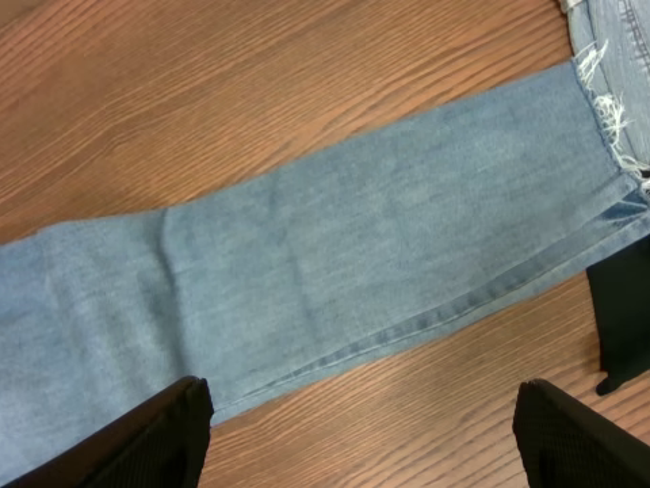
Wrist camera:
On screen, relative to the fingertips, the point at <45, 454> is lower.
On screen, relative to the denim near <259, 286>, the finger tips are lower.
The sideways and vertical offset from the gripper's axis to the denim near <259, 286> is 3.7 in left and 5.2 in down.
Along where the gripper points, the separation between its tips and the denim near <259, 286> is 10.8 in.
